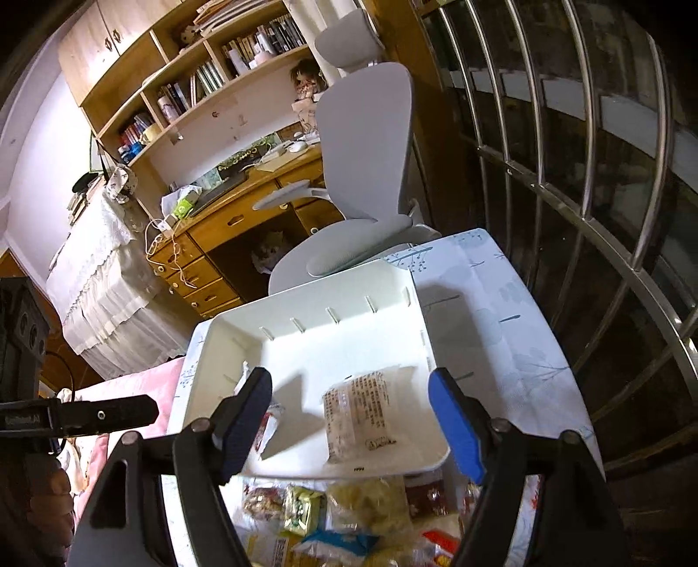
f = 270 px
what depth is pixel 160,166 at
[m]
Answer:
1.204 meters
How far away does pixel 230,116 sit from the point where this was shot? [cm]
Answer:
111.0 centimeters
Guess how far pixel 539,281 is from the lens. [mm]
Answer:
501 millimeters
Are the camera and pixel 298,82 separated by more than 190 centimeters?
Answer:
No
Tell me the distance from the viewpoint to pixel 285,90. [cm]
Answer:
105.8 centimeters
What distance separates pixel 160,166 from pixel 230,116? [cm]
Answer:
56.6 centimeters
